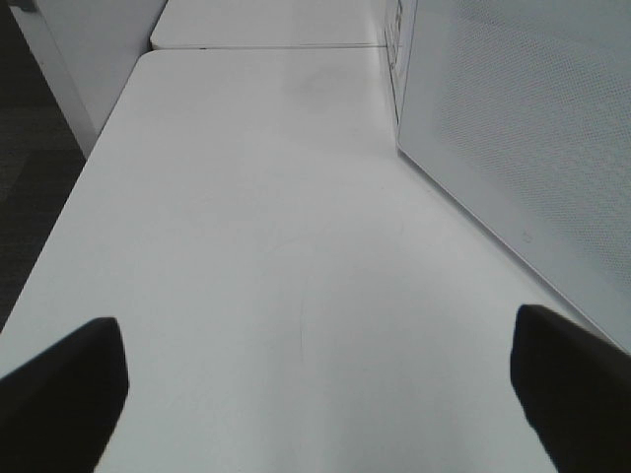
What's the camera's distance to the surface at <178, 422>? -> Depth: 0.353 meters.
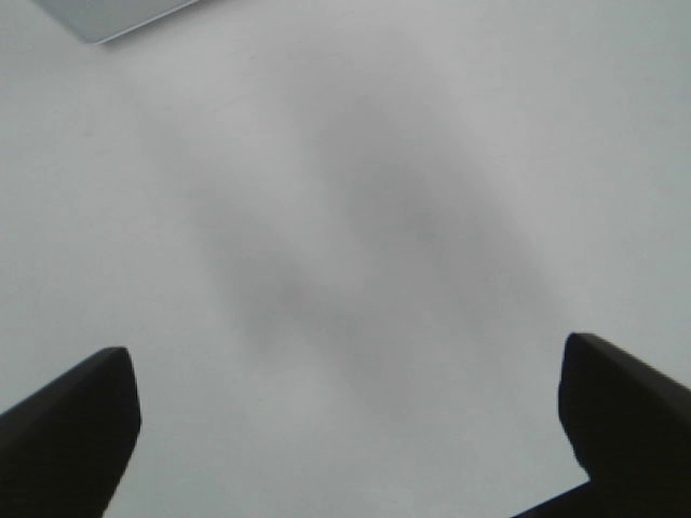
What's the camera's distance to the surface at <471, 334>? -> Depth: 0.295 meters.
